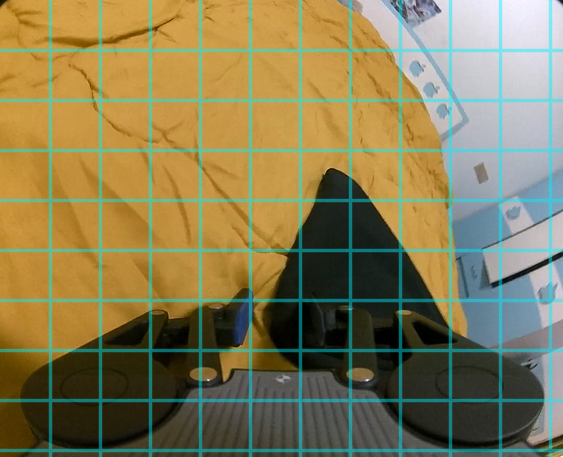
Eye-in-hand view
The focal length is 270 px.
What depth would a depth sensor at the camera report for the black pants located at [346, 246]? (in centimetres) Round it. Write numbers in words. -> Twenty-one centimetres
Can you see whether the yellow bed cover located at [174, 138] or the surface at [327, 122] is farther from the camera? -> The surface at [327, 122]
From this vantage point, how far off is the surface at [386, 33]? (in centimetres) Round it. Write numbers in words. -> One hundred twenty-two centimetres
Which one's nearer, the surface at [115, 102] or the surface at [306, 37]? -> The surface at [115, 102]
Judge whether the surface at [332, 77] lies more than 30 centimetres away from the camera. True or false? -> True
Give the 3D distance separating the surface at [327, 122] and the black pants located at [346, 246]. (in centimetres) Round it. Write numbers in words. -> Twenty centimetres
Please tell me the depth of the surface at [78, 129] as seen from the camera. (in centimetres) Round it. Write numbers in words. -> Nine centimetres
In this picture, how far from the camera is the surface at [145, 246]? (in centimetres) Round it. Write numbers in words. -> Nine centimetres
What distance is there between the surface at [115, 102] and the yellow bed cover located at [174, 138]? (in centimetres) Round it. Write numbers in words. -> Four centimetres
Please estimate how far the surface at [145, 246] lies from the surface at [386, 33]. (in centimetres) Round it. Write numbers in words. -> One hundred eighty-one centimetres
